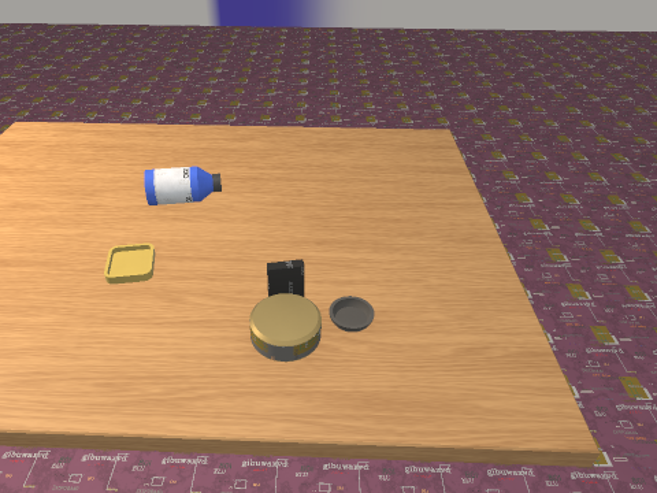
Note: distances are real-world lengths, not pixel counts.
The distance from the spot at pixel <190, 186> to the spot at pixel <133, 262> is 16.2 cm.
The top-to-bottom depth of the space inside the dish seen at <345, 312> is 1.1 cm.
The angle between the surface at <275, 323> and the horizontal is 0 deg.
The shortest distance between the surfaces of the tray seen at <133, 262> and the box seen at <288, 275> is 17.0 cm.
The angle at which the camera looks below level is 38 deg.
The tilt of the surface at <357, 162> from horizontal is 0 deg.
